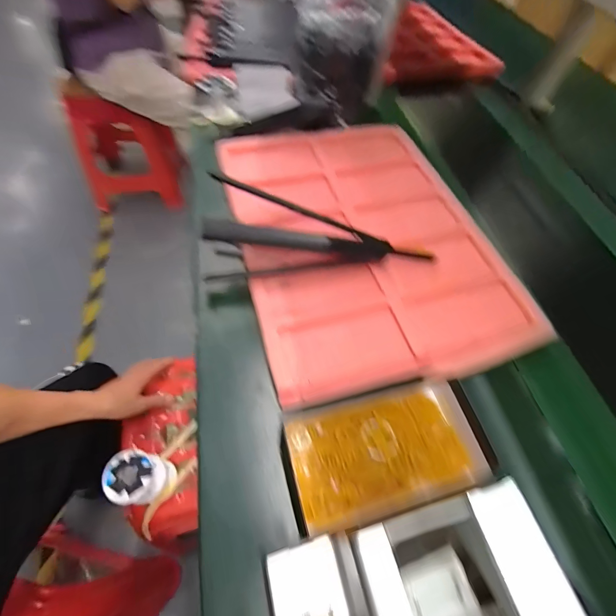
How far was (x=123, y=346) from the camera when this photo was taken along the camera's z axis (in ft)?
4.478

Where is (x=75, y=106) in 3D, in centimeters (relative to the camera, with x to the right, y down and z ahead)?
(-78.0, -67.6, 111.2)

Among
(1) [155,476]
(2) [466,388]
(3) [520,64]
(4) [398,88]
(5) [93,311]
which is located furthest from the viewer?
(3) [520,64]

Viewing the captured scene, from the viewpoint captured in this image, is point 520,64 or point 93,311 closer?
point 93,311

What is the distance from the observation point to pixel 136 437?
58.3cm

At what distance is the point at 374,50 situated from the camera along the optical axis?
0.589m

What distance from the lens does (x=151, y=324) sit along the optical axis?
1380 mm

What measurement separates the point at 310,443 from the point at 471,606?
0.600 feet

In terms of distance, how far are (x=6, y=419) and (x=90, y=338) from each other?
989 millimetres

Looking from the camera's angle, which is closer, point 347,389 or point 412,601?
point 412,601

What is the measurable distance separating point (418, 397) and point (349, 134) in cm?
53.7

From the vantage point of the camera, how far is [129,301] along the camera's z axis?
1362 millimetres

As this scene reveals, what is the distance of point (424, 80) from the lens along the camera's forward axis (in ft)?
2.986

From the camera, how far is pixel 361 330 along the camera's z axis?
44.0 centimetres

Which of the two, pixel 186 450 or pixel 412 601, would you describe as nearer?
pixel 412 601

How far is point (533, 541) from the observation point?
0.693 ft

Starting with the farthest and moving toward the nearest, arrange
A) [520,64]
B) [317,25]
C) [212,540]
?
[520,64] > [317,25] > [212,540]

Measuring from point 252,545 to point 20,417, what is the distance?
0.326m

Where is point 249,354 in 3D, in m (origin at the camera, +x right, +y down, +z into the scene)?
(-0.081, 0.064, 0.455)

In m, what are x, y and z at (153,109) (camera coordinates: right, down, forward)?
(-0.522, -0.669, 1.118)

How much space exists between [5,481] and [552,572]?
73.3 centimetres

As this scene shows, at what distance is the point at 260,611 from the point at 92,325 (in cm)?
122.5

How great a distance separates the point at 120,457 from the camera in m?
0.459
